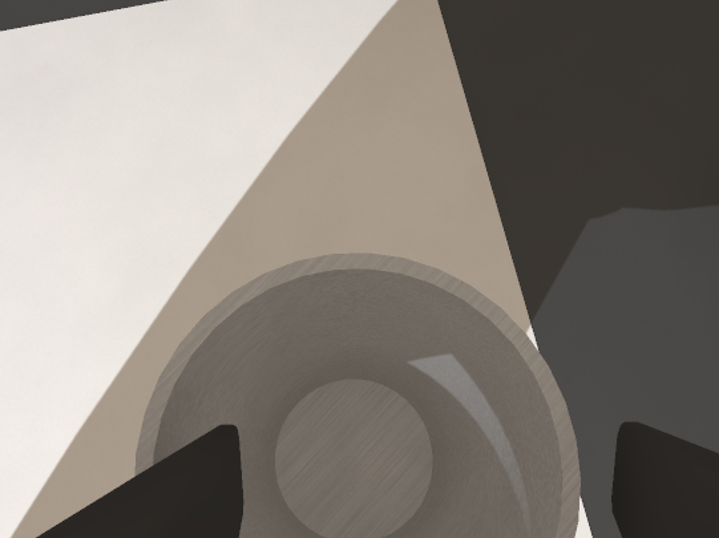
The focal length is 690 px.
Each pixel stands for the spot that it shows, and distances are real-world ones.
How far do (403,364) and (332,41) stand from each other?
124mm

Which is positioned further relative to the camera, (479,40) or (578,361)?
(479,40)

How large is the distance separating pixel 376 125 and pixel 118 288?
10.1 cm

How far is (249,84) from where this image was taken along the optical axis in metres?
0.237

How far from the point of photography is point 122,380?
0.693 ft

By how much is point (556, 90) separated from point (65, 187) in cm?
17.0

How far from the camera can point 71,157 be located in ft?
0.753

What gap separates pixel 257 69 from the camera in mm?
239

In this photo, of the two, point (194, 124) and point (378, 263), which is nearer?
point (378, 263)

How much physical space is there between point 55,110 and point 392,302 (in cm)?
15.8

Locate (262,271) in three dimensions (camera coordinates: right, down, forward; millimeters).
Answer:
(-31, 1, 221)

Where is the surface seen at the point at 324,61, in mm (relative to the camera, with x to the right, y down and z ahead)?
(-12, -73, 240)

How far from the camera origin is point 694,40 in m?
0.245

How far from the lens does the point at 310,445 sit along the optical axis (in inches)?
8.00

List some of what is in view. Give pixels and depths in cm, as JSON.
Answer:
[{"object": "cup", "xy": [378, 427], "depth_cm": 20.5}]

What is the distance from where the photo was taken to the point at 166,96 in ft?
0.773

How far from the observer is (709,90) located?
240mm
